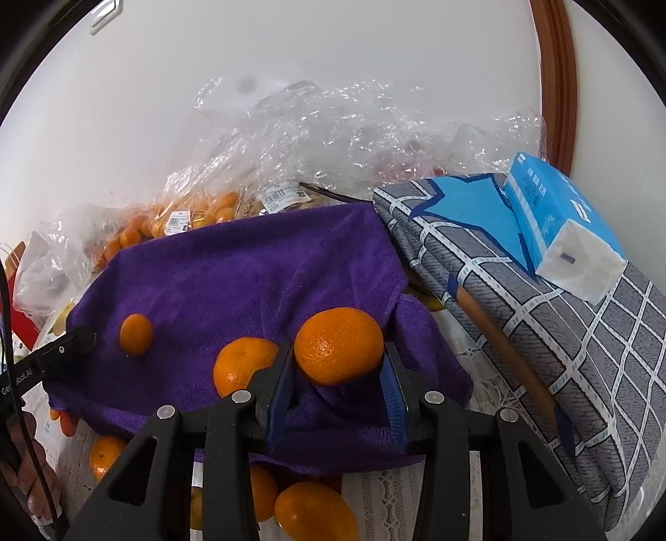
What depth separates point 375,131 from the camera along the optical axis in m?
0.306

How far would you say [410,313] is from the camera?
0.135 meters

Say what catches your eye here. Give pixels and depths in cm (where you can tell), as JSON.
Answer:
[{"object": "small orange", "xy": [137, 334], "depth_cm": 15.5}, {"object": "grey checked cloth", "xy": [582, 353]}, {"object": "large orange", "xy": [338, 346], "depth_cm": 10.2}, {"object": "blue tissue pack", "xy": [561, 224]}]

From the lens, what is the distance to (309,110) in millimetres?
296

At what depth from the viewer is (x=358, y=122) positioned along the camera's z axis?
11.95 inches

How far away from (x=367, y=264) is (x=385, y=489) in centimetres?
15.1

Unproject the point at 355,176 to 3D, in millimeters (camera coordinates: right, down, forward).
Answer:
(21, -125, 283)

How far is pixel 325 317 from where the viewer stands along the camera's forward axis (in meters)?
0.112

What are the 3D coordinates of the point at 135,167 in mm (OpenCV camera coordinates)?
(-371, -212, 324)

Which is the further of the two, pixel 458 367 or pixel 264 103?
pixel 264 103

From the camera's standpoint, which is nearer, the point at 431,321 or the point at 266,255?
the point at 431,321

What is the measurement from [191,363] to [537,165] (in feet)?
1.152

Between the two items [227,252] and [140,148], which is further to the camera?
[140,148]

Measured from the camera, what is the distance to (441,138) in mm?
308

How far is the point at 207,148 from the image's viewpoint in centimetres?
31.6

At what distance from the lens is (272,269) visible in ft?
0.722

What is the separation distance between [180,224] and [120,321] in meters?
0.158

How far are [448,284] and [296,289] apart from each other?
0.111 m
